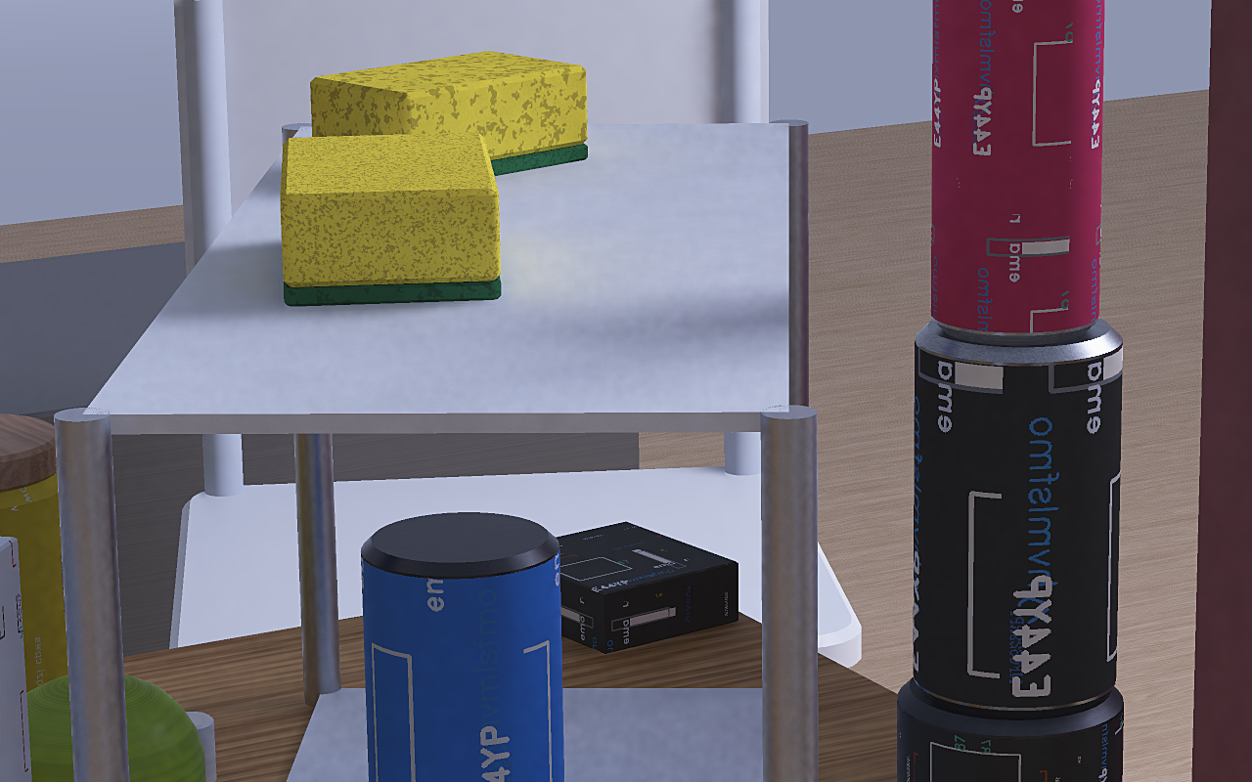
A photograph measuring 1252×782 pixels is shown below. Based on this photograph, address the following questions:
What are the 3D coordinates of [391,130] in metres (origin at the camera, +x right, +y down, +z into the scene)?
(-0.086, -0.095, 1.305)

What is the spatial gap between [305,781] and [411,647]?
0.116 meters

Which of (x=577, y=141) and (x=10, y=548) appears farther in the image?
(x=577, y=141)

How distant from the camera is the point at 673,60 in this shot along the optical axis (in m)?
2.547

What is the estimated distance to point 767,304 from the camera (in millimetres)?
1117

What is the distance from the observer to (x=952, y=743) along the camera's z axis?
1.145 m

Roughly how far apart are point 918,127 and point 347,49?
13.769 ft

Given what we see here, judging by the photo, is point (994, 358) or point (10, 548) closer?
point (10, 548)

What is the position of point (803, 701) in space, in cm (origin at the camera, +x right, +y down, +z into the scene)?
(5.0, 8.7, 100.0)

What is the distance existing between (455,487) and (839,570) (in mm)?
1401

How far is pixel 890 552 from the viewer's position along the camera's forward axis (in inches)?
157.65

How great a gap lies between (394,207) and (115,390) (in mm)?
134

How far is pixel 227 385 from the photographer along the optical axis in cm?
102.6

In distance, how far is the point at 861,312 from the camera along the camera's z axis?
5170mm

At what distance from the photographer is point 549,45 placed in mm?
2536

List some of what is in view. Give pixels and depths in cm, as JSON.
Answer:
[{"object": "can", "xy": [1016, 522], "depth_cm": 112.2}, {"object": "sponge", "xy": [389, 220], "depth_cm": 111.9}]

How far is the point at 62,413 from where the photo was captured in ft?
3.271

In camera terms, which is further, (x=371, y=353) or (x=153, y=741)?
(x=153, y=741)
